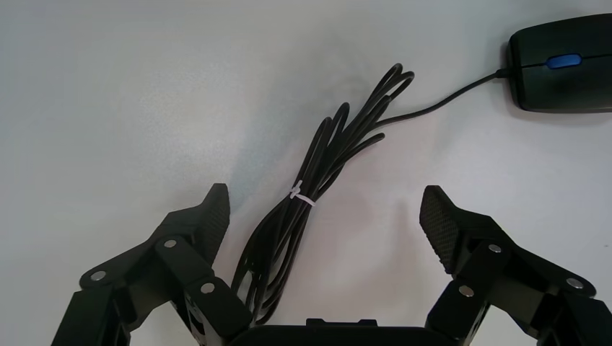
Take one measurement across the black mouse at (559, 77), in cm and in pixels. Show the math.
True size ≈ 5.3 cm
Edge pixels: (559, 21), (559, 112)
Size in pixels = 112 − 21 = 91 px
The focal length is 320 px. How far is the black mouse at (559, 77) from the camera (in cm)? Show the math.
Depth = focal length × true size ÷ size in pixels = 320 × 5.3 ÷ 91 = 18.6 cm
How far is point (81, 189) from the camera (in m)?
0.163
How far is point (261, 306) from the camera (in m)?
0.171
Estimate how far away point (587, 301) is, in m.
0.081
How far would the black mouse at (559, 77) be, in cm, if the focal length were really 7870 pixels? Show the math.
Depth = focal length × true size ÷ size in pixels = 7870 × 5.3 ÷ 91 = 458.4 cm
